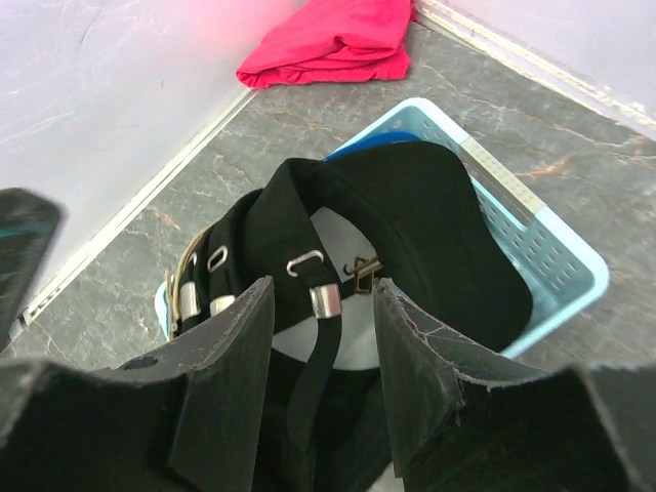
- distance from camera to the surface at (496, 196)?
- ~31.3cm
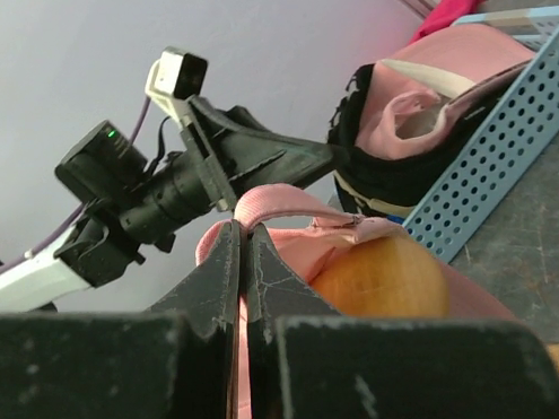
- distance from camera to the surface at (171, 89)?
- ~36.5cm
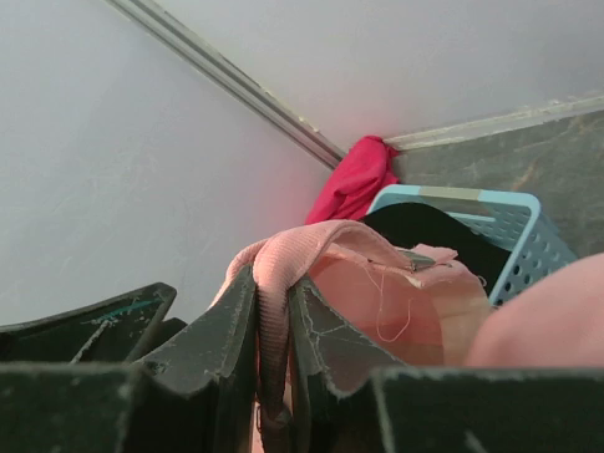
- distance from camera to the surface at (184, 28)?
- ~73.2cm
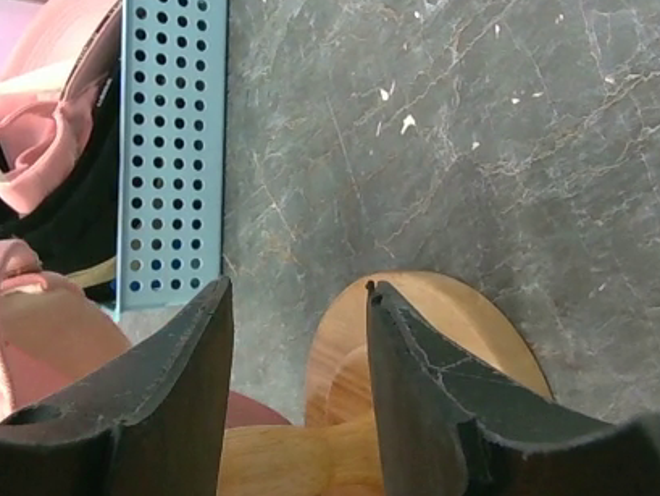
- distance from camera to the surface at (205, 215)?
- ~47.4cm
